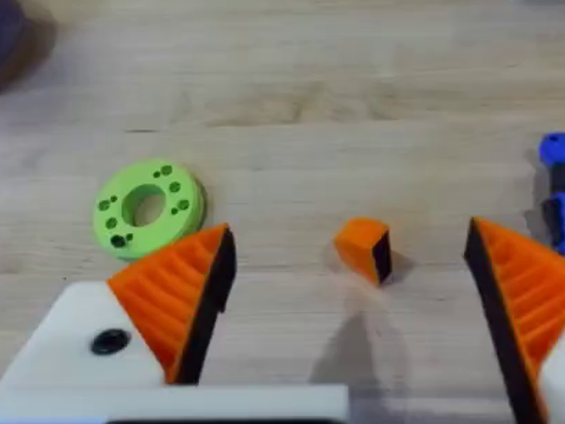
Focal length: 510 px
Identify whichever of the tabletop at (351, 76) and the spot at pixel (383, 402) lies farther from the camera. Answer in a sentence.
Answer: Between the spot at pixel (383, 402) and the tabletop at (351, 76), the one that lies farther from the camera is the tabletop at (351, 76).
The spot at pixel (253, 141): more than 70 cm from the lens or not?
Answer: no
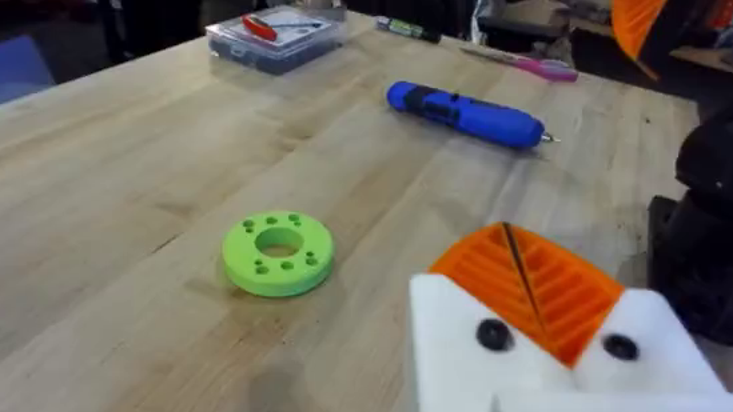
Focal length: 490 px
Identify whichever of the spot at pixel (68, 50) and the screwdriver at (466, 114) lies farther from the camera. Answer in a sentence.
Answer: Between the screwdriver at (466, 114) and the spot at pixel (68, 50), the one that lies farther from the camera is the spot at pixel (68, 50).
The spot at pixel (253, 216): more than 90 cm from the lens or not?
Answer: no
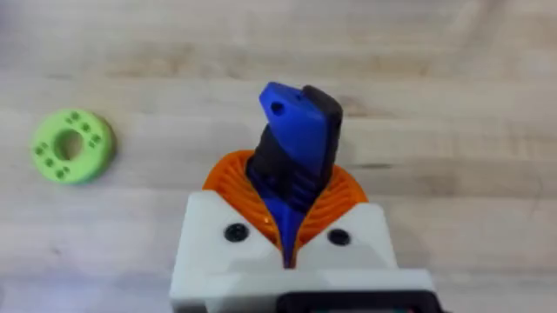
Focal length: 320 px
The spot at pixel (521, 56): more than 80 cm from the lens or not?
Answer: no
